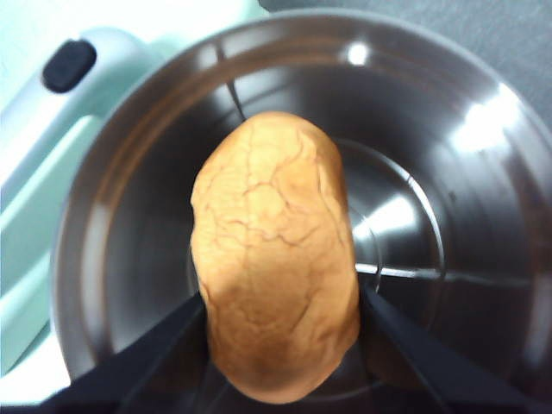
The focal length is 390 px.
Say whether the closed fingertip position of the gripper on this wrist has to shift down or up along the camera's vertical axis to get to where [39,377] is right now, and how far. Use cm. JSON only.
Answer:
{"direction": "down", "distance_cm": 6.0}

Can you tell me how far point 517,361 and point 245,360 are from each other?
0.08 m

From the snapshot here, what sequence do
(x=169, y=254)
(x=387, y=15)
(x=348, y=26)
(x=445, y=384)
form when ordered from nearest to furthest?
1. (x=445, y=384)
2. (x=348, y=26)
3. (x=169, y=254)
4. (x=387, y=15)

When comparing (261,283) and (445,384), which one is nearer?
(445,384)

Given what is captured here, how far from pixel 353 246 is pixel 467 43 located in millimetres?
219

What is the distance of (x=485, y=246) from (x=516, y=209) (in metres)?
0.02

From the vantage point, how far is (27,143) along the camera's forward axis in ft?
0.46

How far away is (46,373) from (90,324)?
0.362 feet

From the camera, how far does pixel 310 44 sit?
0.12m

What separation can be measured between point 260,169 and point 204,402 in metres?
0.10

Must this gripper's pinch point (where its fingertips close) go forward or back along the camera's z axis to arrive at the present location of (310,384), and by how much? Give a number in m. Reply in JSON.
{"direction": "back", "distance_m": 0.023}

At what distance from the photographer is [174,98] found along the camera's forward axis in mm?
129

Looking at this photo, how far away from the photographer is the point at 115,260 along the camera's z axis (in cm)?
13.5

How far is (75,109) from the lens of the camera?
0.14 metres

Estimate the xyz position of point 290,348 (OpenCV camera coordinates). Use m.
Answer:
(0.002, 0.035, 0.096)

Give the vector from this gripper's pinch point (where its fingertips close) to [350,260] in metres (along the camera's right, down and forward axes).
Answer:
(0.017, -0.015, -0.021)

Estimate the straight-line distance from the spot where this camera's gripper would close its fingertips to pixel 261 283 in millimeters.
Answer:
29

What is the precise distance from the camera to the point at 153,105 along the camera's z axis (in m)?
0.13

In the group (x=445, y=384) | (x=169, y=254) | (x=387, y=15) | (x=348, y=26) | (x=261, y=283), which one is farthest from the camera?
(x=387, y=15)

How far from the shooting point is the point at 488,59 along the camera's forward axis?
0.26 m

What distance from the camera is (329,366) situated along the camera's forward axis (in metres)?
0.10

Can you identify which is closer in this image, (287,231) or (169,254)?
(287,231)

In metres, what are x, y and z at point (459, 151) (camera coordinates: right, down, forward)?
(0.058, -0.018, 0.128)

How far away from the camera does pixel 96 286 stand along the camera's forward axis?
5.06 inches

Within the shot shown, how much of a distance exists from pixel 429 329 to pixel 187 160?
11.3 centimetres

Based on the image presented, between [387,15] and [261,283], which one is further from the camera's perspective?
[387,15]

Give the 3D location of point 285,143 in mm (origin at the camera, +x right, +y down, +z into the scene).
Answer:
(1, -17, 106)
